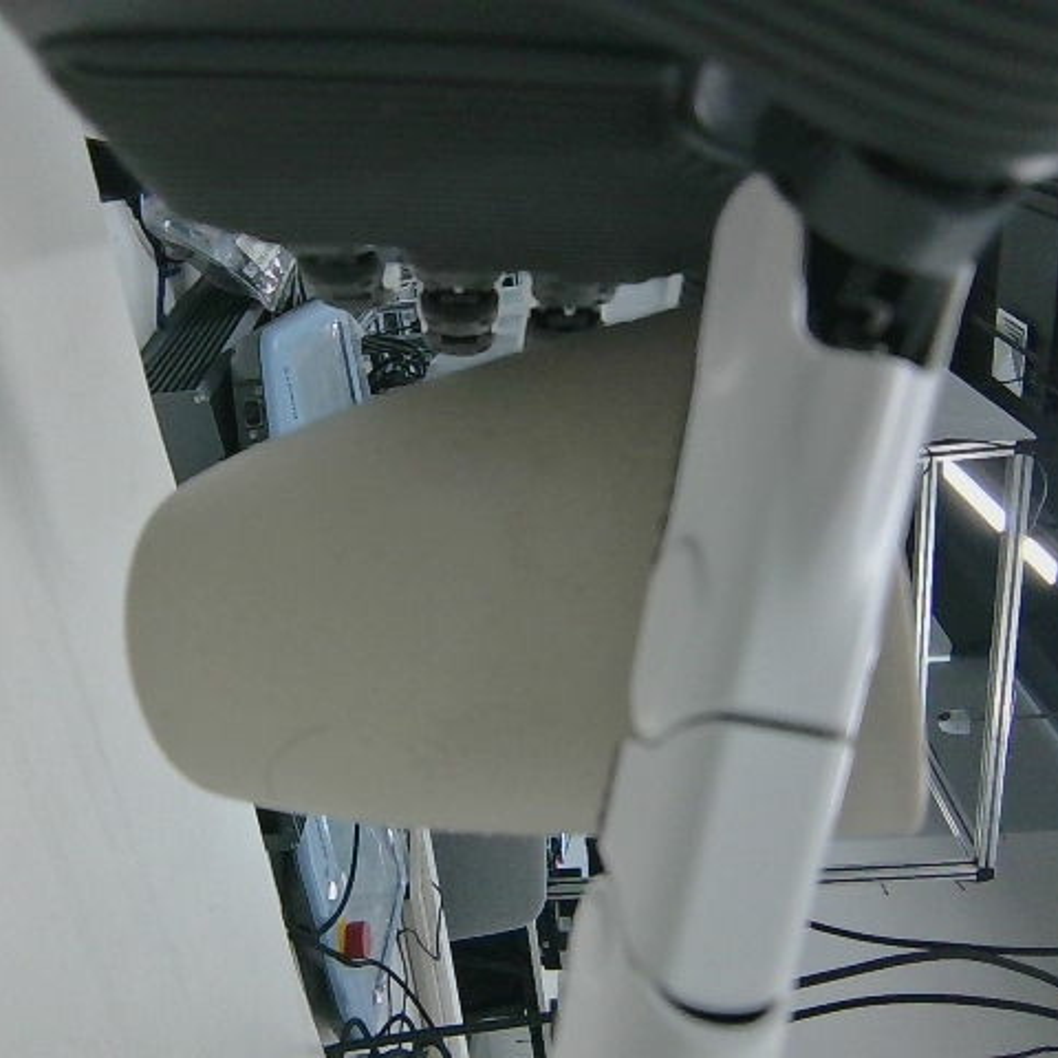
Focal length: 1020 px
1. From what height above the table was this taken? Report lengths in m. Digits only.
0.187
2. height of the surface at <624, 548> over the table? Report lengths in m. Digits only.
0.188
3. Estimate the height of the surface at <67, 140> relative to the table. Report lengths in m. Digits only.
0.000
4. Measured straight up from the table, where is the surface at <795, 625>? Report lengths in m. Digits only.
0.200
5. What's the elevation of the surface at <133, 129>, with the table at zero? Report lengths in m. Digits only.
0.153
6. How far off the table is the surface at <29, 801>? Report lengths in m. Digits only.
0.000
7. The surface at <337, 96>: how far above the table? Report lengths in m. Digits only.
0.170
